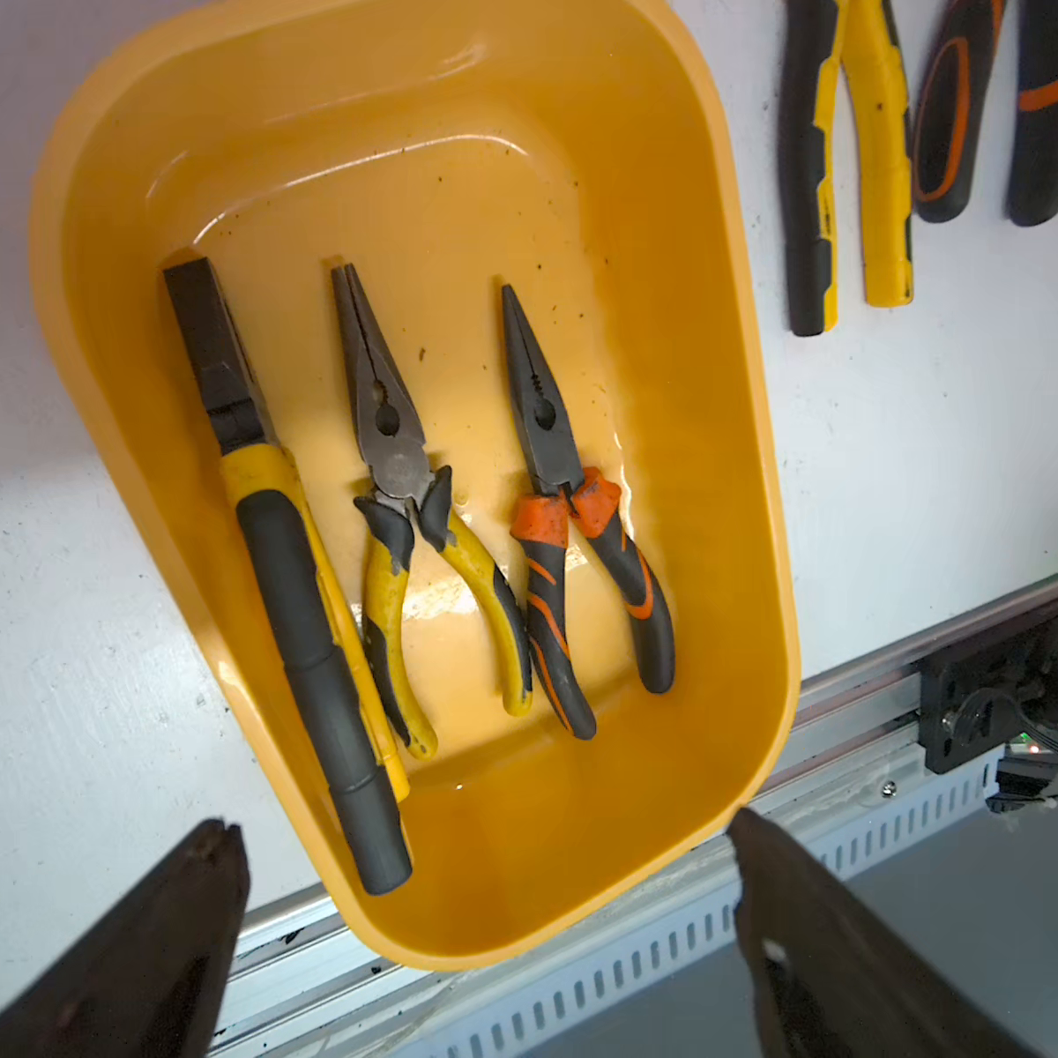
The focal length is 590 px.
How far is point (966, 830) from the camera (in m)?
0.37
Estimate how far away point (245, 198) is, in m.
0.17
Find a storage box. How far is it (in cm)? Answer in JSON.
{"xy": [457, 183], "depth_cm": 19.1}
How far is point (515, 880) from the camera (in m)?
0.20
